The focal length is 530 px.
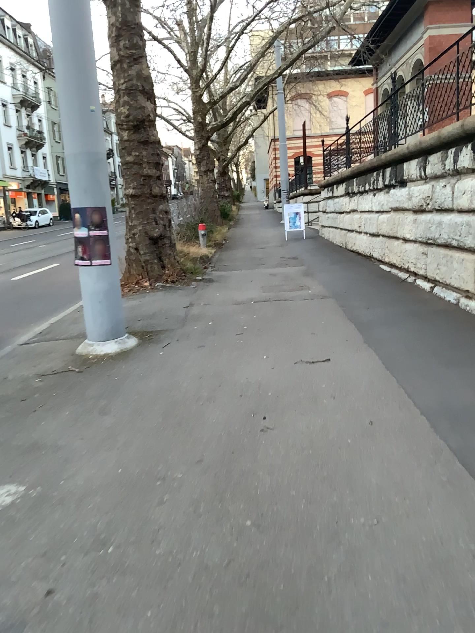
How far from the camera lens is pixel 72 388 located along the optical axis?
4.53 metres

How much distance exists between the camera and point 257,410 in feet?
12.3

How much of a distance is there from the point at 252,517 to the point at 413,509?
2.48 feet

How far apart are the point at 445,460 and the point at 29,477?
7.81ft

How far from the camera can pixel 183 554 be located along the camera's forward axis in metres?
2.31

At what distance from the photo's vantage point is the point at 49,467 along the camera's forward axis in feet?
10.5

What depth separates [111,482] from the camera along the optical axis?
2965 mm

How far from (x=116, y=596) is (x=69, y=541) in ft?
1.61

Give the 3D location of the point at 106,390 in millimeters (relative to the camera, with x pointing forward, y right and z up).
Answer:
(4402, -1086, -678)

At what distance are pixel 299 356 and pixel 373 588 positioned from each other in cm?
290

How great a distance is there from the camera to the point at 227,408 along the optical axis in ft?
12.6

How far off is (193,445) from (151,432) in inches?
14.9

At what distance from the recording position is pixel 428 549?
2.19 m

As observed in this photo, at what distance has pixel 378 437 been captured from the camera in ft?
10.5

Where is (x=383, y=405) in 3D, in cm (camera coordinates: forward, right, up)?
(366, 102, -67)

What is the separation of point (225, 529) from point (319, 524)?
435mm

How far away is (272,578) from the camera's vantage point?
6.91ft

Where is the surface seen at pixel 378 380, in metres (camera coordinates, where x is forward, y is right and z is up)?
(4.12, 1.11, -0.56)
